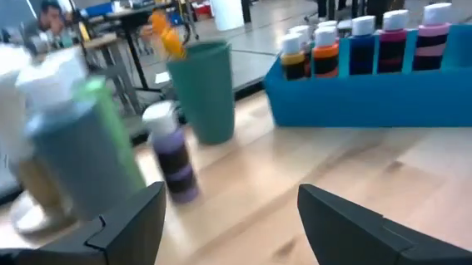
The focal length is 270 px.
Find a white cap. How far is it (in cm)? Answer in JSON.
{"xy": [437, 11], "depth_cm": 34.5}
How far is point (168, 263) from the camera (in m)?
0.222
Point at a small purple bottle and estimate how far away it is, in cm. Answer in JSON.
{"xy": [167, 135], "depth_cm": 24.6}
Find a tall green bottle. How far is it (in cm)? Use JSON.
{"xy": [91, 90], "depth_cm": 21.9}
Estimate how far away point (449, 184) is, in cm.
23.0
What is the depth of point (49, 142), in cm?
17.0
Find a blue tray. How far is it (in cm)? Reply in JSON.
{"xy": [409, 99], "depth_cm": 28.7}
